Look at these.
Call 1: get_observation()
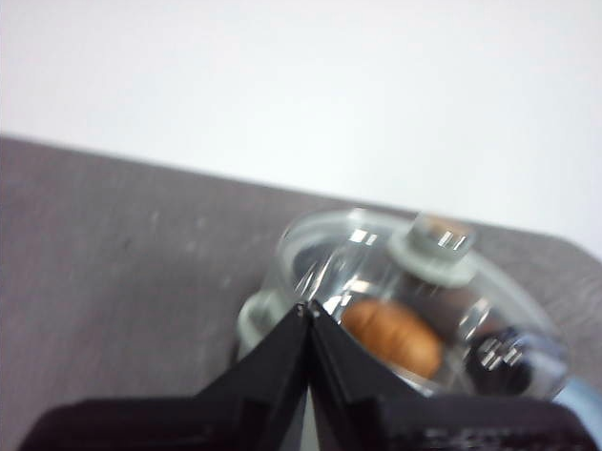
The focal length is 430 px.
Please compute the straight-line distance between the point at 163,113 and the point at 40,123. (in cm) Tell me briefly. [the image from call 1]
Just about 18.5 cm.
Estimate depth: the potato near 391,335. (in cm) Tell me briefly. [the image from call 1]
It's roughly 35.8 cm from the lens.
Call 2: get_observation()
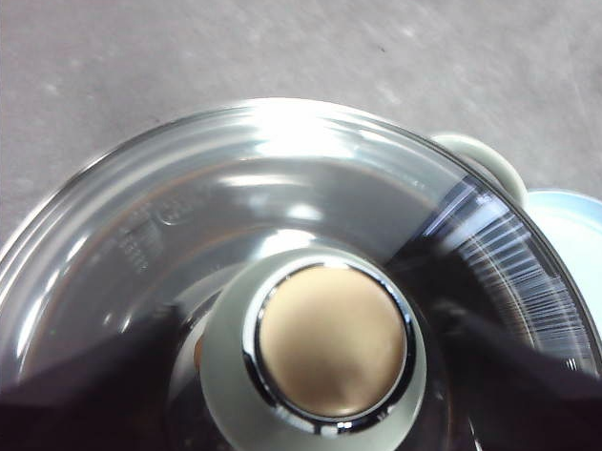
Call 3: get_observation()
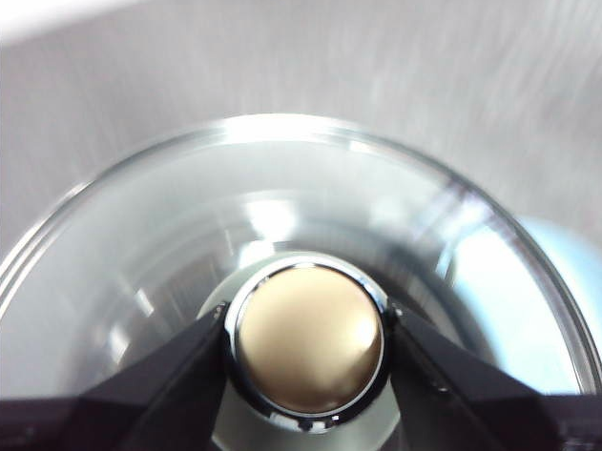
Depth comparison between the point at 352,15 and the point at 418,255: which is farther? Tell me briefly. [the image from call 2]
Probably the point at 352,15.
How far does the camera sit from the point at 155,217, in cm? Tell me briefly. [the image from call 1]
The depth is 60.4 cm.
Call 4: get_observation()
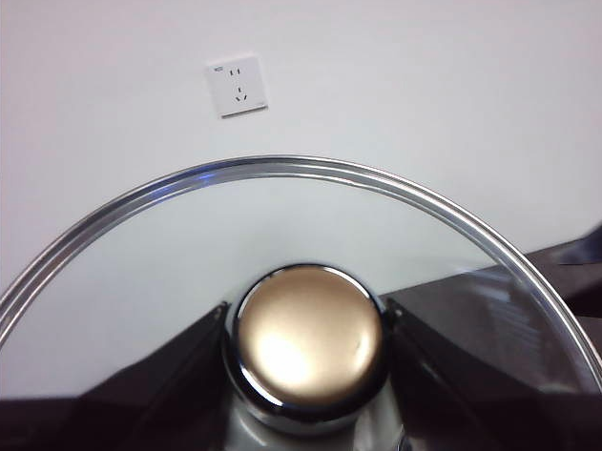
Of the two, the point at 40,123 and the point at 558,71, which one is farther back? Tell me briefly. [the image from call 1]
The point at 558,71 lies farther out.
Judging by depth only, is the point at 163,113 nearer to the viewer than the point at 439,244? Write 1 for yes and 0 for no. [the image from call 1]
0
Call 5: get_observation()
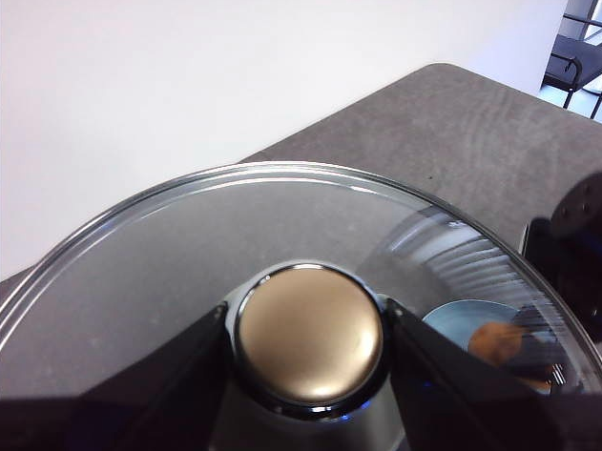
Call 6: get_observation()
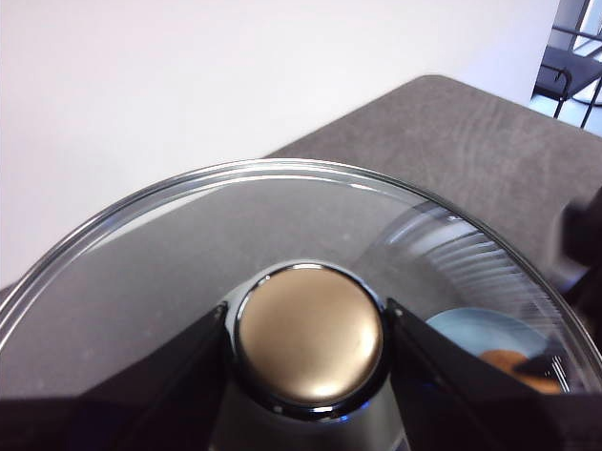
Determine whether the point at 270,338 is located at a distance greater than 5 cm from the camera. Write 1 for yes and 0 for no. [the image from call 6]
1
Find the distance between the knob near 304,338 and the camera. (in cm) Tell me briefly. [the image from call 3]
I'd say 10.5 cm.
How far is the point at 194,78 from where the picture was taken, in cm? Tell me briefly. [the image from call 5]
The depth is 71.0 cm.
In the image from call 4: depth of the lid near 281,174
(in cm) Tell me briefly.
It's about 23.5 cm away.
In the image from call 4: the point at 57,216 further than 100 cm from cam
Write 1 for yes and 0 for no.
0
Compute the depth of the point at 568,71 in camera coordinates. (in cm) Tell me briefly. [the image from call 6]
Its depth is about 185.0 cm.
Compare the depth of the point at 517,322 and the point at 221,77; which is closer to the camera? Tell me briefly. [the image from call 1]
The point at 517,322 is closer to the camera.
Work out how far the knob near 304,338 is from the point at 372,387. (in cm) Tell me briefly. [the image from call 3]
approx 2.0 cm
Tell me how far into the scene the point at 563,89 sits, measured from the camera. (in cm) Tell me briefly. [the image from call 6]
Roughly 184.1 cm.
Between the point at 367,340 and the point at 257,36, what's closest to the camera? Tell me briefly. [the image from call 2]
The point at 367,340.
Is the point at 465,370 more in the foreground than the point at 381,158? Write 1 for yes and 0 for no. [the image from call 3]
1
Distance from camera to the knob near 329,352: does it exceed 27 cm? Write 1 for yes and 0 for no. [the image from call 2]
0
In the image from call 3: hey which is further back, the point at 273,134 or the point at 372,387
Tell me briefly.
the point at 273,134
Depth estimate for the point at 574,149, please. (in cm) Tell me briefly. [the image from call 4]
I'd estimate 85.2 cm.
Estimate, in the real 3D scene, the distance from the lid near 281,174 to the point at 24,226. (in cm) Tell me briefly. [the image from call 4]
Just about 65.1 cm.
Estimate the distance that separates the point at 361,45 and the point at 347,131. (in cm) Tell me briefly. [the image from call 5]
They're about 18.1 cm apart.
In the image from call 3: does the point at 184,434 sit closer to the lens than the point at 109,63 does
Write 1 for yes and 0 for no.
1
